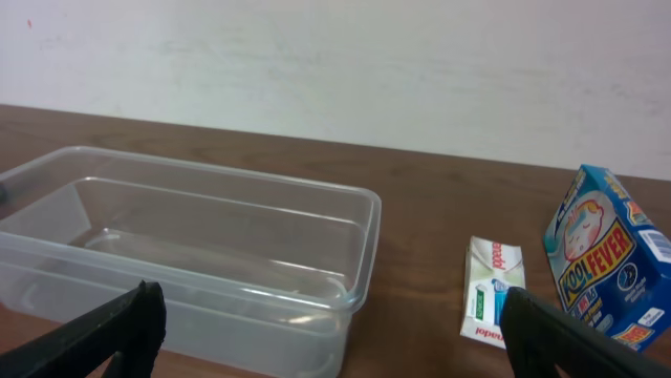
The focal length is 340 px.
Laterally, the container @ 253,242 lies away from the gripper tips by 8.2 cm left.
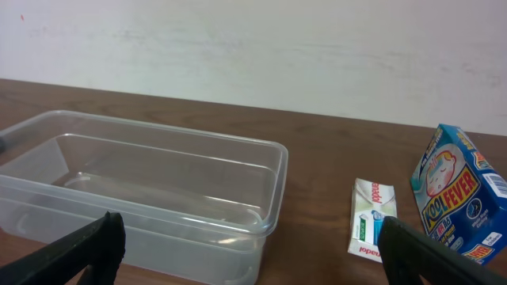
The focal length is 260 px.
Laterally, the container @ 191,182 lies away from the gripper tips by 8.2 cm left.
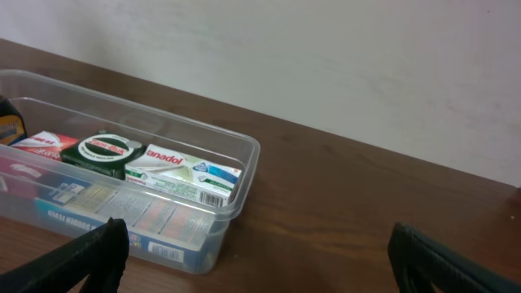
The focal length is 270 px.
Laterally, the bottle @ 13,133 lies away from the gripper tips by 27.7 cm left.
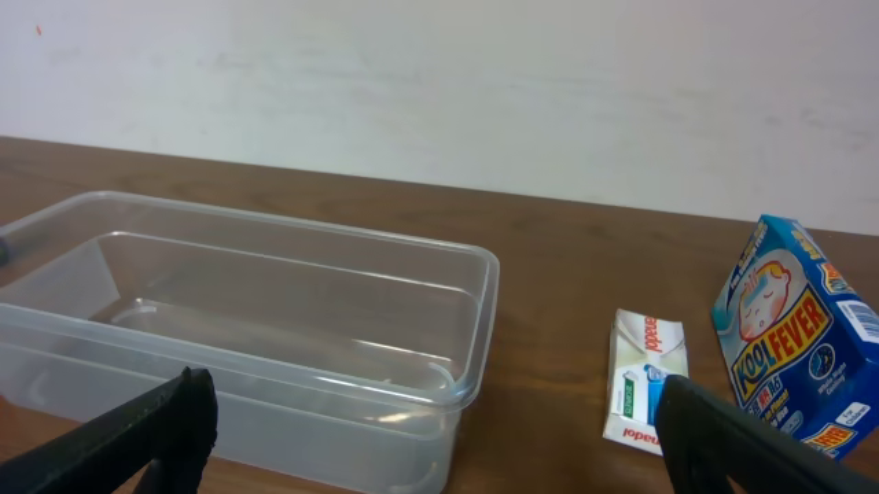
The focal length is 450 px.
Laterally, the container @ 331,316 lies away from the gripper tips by 8.2 cm left.
